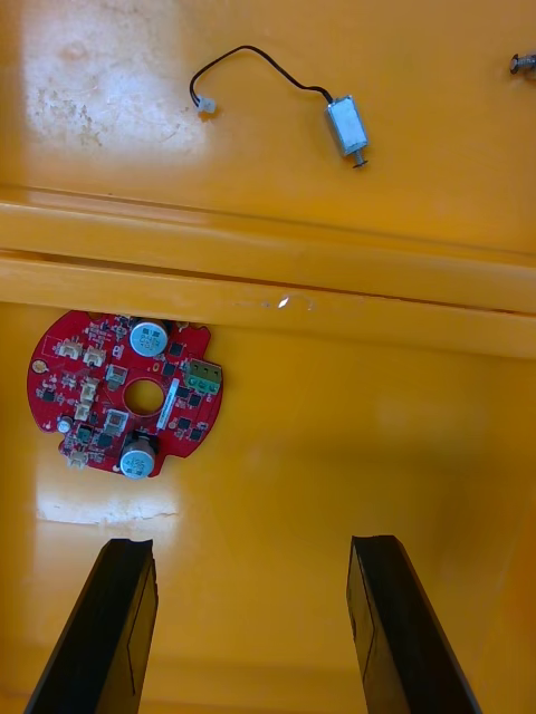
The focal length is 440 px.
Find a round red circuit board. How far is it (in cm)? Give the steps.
Position in the image: (123, 394)
Opposite edges: (27, 386), (220, 406)
Apparent size = √((220 - 27)² + (406 - 386)²) = 194 px
Physical size ≈ 9.2 cm
Distance from the camera = focal length × physical size / apparent size = 440 × 9.2 / 194 = 20.9 cm
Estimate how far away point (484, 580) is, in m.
0.256
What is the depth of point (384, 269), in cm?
14.3
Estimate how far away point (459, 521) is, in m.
0.244
